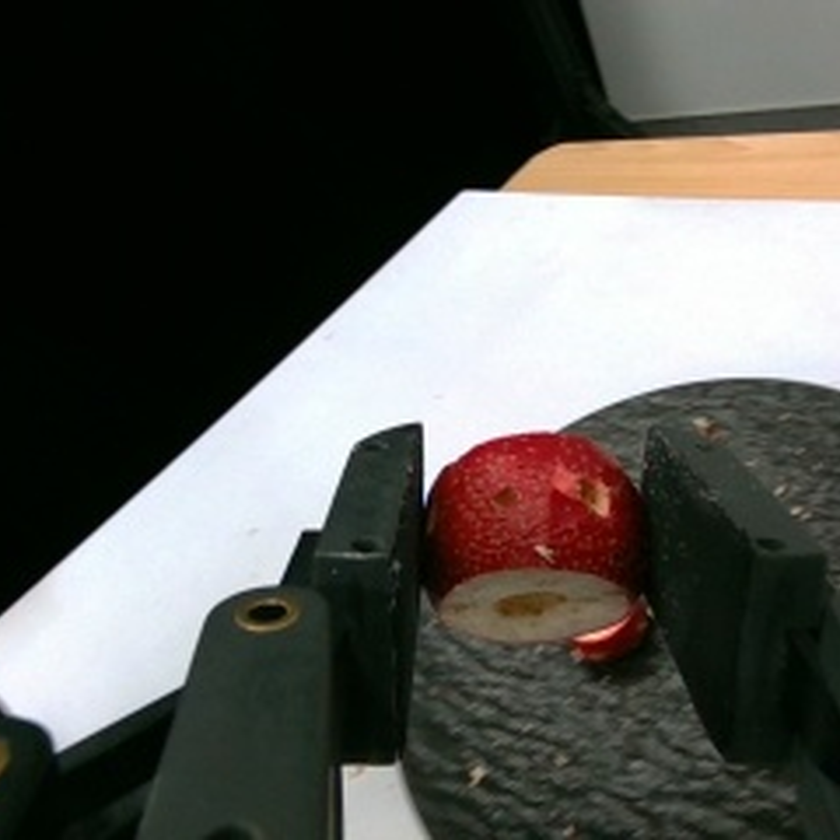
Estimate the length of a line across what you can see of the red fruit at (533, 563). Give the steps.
True span ≈ 2.8 cm
Endpoints: (533, 432), (533, 642)
Span in the image = 642 - 432 = 210 px
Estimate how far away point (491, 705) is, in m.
0.269
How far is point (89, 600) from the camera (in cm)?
48.4
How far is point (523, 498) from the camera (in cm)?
9.0
